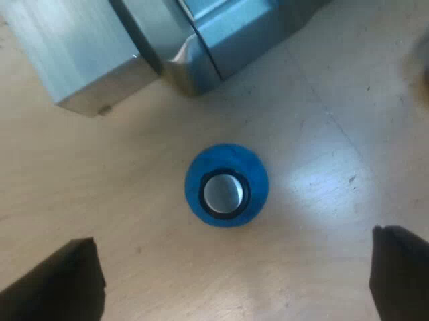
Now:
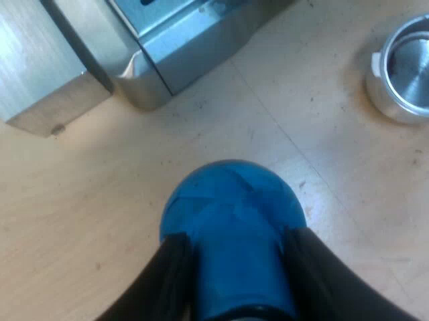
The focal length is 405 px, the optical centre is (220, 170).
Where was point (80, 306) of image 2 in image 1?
[120, 287]
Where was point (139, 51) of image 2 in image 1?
[194, 35]
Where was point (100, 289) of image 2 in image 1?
[141, 273]
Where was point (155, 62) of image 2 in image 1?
[209, 46]
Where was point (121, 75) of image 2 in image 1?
[173, 60]
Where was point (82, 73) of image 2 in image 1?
[133, 55]
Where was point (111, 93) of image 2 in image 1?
[160, 75]
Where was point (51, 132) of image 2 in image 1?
[98, 112]
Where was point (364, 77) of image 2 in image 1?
[427, 67]
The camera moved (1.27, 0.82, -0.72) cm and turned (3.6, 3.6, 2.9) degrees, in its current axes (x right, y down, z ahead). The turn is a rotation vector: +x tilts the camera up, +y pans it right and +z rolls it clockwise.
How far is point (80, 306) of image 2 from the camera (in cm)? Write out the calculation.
Match in image 1: (120, 287)
Lens distortion: small
Corrected for the turn = (120, 287) rotated by (-3.6, -3.6, -2.9) degrees = (97, 323)
Parallax in x = 97 - 80 = 17 px
Pixels from centre = 97 - 220 = -123 px
Depth = (focal length × move right - pixels from centre × move ahead) / parallax = (405 × 1.27 - (-123) × (-0.72)) / 17 = (514.35 - 88.56) / 17 = 425.79 / 17 = 25.0 cm
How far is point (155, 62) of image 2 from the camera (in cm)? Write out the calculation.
Match in image 1: (209, 46)
Lens distortion: small
Corrected for the turn = (209, 46) rotated by (-3.6, -3.6, -2.9) degrees = (178, 74)
Parallax in x = 178 - 155 = 23 px
Pixels from centre = 178 - 220 = -42 px
Depth = (focal length × move right - pixels from centre × move ahead) / parallax = (405 × 1.27 - (-42) × (-0.72)) / 23 = (514.35 - 30.24) / 23 = 484.11 / 23 = 21.0 cm
